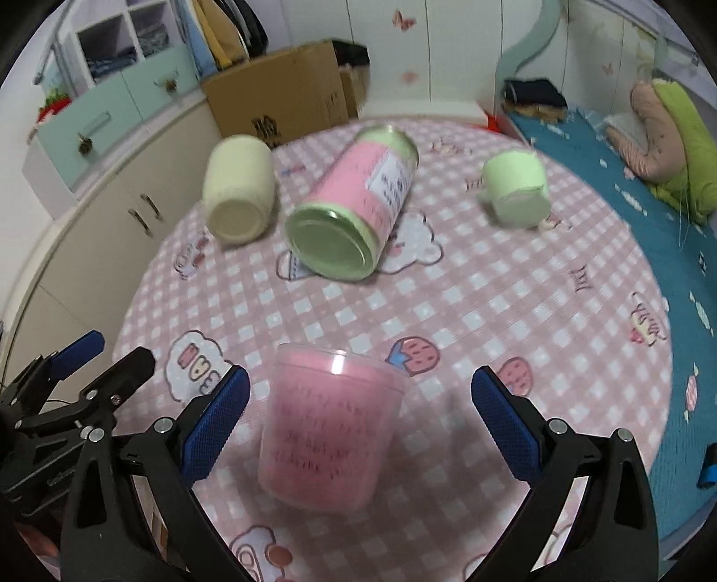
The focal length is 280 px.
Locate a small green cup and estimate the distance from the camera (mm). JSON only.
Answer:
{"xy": [516, 192], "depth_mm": 178}

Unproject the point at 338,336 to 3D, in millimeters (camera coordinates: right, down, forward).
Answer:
(-13, 30, 183)

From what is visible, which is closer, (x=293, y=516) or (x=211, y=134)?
(x=293, y=516)

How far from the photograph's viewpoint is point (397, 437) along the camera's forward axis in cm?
14.0

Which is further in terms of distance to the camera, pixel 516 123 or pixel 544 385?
pixel 516 123

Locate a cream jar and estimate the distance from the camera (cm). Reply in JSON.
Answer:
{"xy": [238, 196], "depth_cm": 20.6}

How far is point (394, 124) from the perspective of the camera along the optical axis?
363 mm

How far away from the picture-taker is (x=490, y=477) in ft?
0.377

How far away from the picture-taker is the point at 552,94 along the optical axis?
81.7 centimetres

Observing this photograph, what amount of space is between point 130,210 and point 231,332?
0.734 meters

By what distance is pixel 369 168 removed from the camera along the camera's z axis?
181mm

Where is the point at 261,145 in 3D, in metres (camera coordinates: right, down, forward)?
(-0.104, -0.158, 0.257)

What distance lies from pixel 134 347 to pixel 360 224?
0.246 meters

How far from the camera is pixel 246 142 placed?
243 mm

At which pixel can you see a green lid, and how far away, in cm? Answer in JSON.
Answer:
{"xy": [354, 214], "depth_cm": 16.0}

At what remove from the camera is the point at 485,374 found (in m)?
0.099

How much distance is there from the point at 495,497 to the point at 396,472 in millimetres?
61

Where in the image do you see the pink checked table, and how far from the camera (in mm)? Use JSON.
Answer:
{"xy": [471, 313], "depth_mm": 176}

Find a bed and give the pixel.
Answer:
[650,201]

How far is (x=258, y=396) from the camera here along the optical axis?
0.542 feet

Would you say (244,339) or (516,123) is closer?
(244,339)

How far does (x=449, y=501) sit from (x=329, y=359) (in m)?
0.108

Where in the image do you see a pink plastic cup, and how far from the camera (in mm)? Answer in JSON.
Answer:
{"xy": [330, 425], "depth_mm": 96}
